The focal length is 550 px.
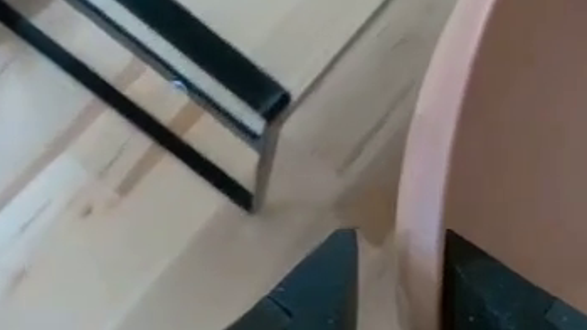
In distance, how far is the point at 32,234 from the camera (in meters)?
0.307

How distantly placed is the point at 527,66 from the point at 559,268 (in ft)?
0.177

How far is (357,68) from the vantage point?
14.31 inches

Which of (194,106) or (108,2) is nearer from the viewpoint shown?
(108,2)

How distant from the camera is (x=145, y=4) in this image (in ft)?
0.514

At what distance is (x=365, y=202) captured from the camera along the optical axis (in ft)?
1.103

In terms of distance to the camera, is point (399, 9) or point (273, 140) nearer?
point (273, 140)

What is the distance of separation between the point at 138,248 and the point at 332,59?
17.4 centimetres

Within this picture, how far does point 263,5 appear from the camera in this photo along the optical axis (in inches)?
7.78

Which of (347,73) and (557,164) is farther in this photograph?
(347,73)

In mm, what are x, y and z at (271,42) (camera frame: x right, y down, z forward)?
(-7, -43, 194)

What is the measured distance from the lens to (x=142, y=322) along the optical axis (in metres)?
0.301

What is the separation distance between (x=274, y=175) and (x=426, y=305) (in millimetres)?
248

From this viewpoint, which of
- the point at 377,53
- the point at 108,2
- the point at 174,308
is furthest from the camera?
the point at 377,53

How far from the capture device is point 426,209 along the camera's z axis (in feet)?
0.295

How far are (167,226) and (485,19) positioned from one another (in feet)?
0.836

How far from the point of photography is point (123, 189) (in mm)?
320

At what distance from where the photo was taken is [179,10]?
157 millimetres

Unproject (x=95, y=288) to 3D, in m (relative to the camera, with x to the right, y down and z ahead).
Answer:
(-0.105, 0.066, 0.303)

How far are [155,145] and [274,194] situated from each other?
0.076 metres

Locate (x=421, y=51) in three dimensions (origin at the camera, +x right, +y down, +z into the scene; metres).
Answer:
(0.090, -0.080, 0.374)

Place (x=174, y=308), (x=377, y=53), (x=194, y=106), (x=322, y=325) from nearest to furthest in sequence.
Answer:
(x=322, y=325)
(x=174, y=308)
(x=194, y=106)
(x=377, y=53)

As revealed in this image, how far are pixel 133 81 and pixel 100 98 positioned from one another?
0.022 meters
